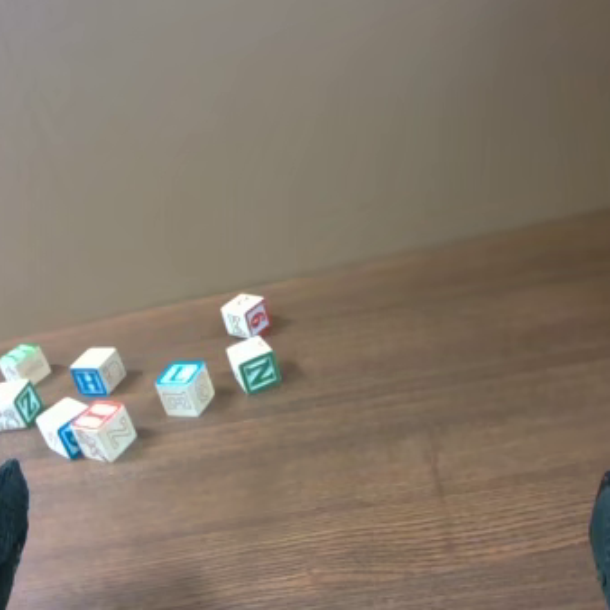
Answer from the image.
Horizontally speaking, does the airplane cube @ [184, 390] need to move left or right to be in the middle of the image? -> right
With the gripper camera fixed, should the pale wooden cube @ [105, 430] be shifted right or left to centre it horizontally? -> right
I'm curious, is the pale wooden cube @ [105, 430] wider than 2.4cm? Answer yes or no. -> Yes
